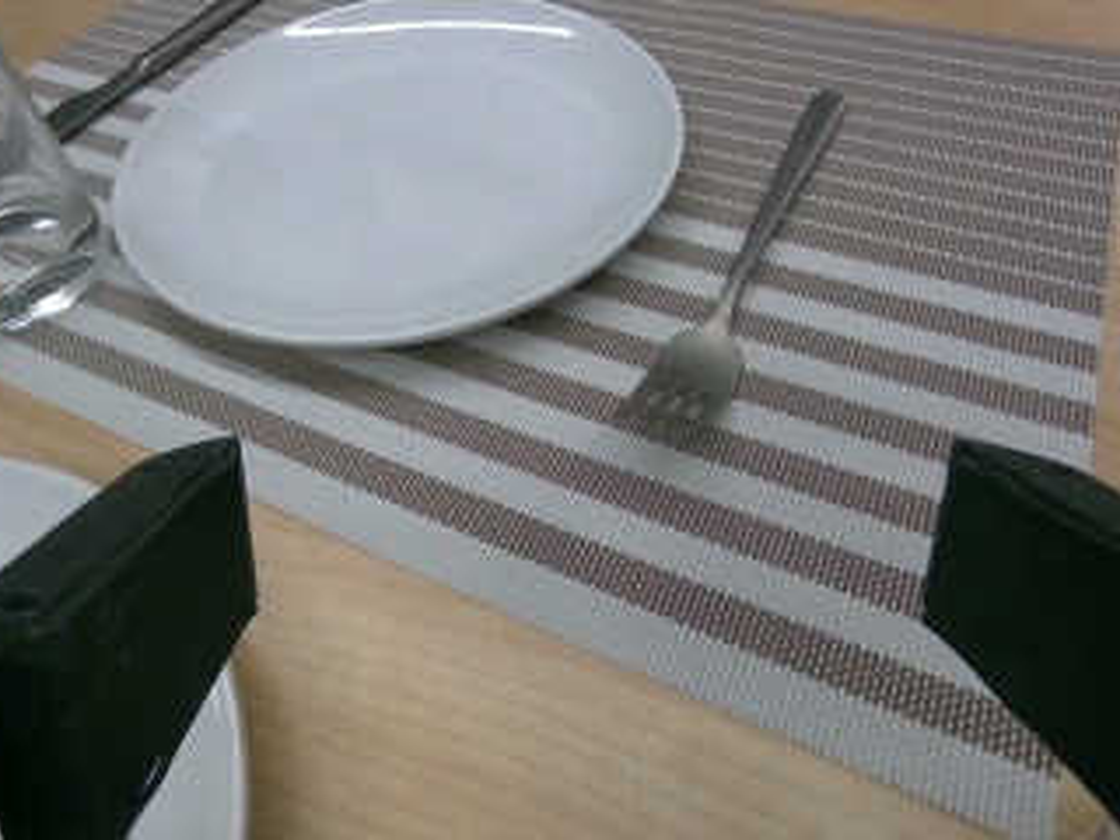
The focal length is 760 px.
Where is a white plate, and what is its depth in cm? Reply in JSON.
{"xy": [411, 162], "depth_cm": 28.2}
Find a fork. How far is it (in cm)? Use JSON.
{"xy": [677, 397], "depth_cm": 21.3}
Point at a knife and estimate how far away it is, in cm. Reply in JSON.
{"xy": [85, 103], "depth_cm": 32.7}
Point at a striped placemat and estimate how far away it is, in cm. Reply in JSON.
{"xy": [719, 561], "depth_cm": 18.5}
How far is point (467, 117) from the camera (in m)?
0.295
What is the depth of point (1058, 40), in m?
0.300
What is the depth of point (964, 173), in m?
0.259
